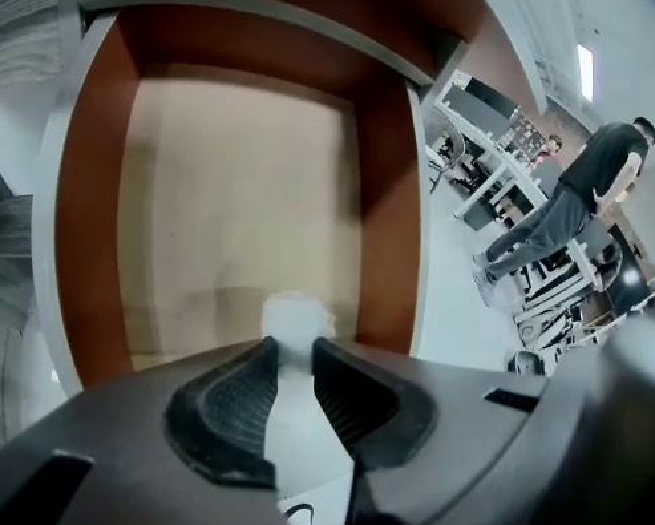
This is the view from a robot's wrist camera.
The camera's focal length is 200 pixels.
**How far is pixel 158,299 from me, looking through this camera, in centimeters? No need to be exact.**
9 centimeters

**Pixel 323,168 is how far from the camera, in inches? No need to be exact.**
5 inches

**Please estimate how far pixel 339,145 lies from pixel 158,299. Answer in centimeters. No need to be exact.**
16 centimeters

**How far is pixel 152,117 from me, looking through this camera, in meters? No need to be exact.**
0.07 meters

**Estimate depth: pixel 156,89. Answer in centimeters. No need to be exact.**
7 centimeters

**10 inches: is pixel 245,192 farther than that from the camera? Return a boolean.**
False

